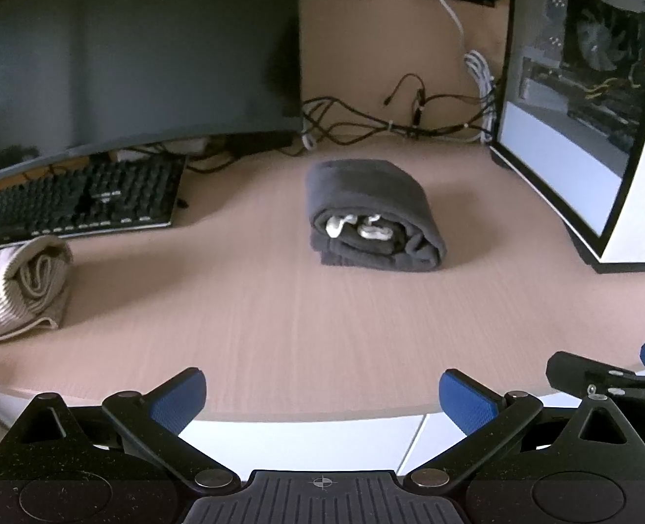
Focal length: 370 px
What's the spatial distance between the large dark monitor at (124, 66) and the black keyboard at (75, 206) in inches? I get 8.3in.
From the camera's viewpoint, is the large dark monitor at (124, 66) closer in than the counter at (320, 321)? No.
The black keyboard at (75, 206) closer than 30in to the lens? Yes.
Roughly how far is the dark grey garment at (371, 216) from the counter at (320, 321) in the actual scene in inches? They're about 4.4in apart.
